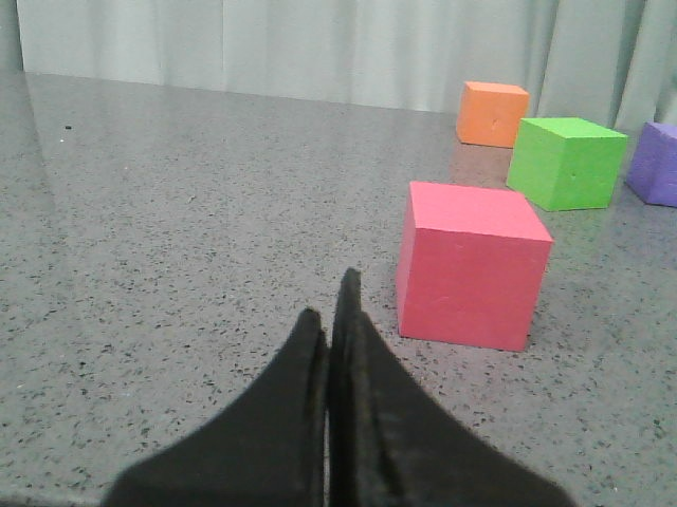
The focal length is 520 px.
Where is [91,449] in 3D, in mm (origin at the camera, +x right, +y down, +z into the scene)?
(-86, 76, 182)

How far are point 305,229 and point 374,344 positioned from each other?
10.34 inches

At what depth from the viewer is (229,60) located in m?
0.730

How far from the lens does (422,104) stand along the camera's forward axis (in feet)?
2.435

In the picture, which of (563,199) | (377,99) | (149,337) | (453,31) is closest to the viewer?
(149,337)

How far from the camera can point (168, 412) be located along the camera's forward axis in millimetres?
200

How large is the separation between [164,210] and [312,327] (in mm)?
288

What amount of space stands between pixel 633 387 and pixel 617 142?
0.792ft

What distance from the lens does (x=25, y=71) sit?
76.1 centimetres

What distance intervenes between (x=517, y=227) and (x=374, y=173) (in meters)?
0.250

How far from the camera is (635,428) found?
0.212 m

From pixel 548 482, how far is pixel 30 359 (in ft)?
0.737

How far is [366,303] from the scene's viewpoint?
0.911 ft

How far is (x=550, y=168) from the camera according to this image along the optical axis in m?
0.414

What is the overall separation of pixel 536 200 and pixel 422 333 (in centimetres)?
23.3

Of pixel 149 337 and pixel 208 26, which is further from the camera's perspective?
pixel 208 26

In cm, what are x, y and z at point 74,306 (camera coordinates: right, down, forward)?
(-13.0, 3.8, 25.6)

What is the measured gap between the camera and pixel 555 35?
67.8cm

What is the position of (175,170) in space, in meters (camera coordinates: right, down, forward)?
(-0.139, -0.051, 0.441)

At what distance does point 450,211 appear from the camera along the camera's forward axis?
9.82 inches

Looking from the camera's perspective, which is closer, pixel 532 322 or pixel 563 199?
pixel 532 322

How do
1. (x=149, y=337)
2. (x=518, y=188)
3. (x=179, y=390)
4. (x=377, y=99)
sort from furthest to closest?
1. (x=377, y=99)
2. (x=518, y=188)
3. (x=149, y=337)
4. (x=179, y=390)

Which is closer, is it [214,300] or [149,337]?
[149,337]
